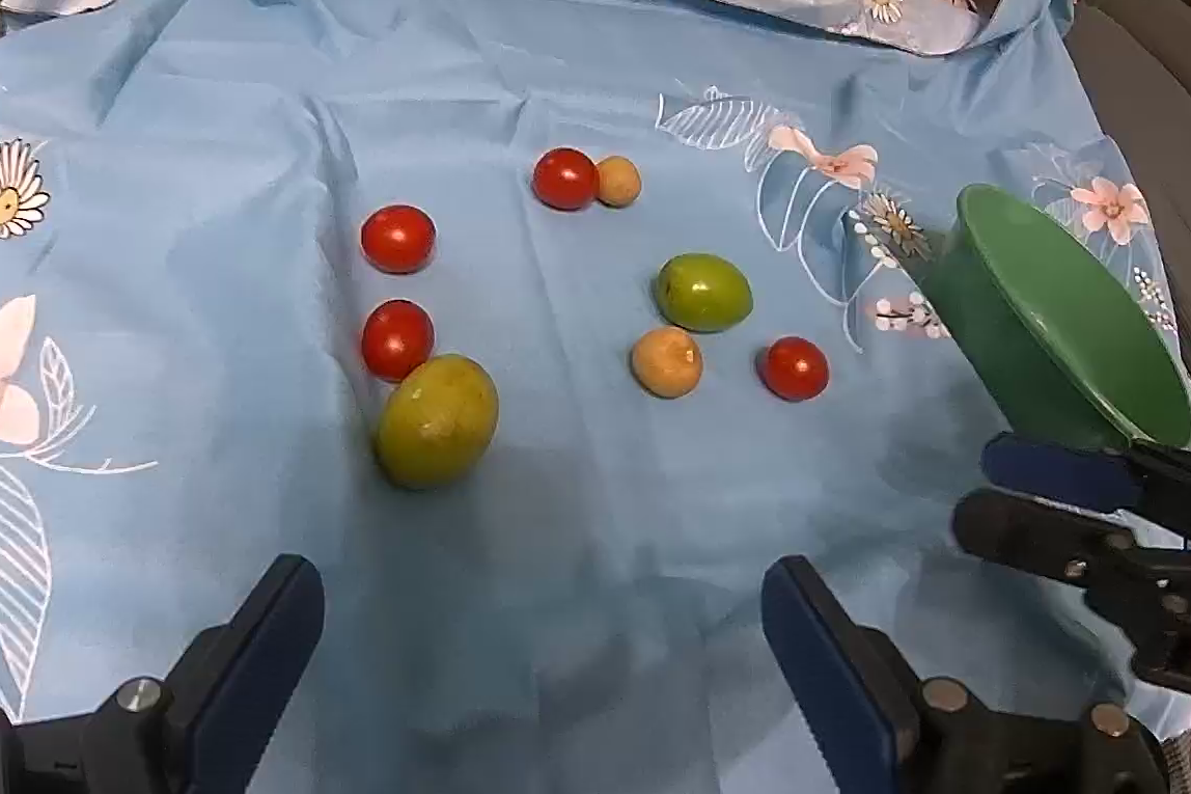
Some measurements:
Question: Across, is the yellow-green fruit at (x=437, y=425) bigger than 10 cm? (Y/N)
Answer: N

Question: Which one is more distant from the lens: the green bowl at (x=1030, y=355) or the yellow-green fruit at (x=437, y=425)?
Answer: the green bowl

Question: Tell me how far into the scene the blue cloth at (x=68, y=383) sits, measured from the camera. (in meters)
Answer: 0.181 m

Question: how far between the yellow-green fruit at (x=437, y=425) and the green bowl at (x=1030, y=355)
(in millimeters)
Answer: 254 mm

